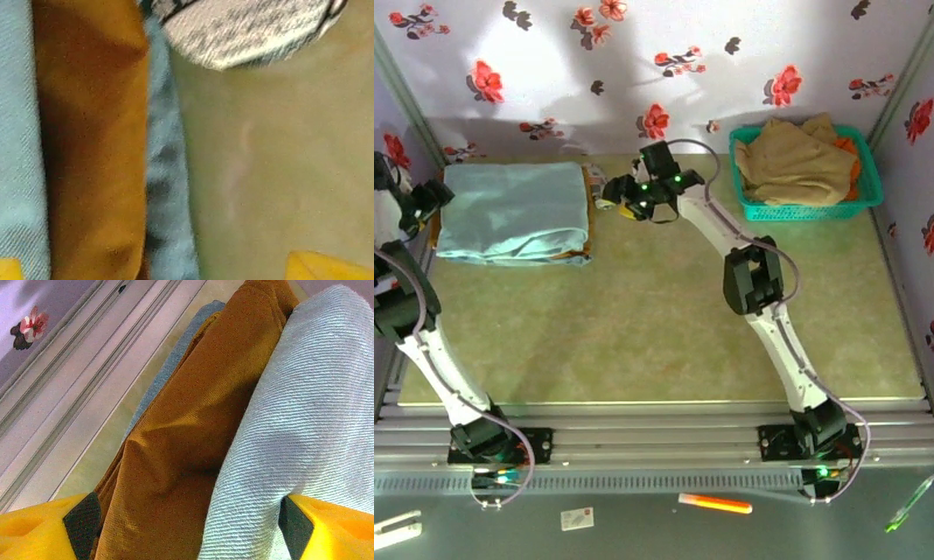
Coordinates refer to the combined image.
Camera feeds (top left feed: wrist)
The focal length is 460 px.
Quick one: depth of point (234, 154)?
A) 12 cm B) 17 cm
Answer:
B) 17 cm
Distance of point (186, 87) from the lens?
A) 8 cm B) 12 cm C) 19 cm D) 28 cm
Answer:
C) 19 cm
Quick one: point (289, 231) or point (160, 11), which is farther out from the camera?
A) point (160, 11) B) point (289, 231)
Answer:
B) point (289, 231)
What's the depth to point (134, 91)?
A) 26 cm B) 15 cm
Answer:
B) 15 cm
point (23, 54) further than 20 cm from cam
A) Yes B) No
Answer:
B) No
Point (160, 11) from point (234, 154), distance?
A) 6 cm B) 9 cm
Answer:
A) 6 cm
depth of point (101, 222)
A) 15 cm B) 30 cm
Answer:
A) 15 cm
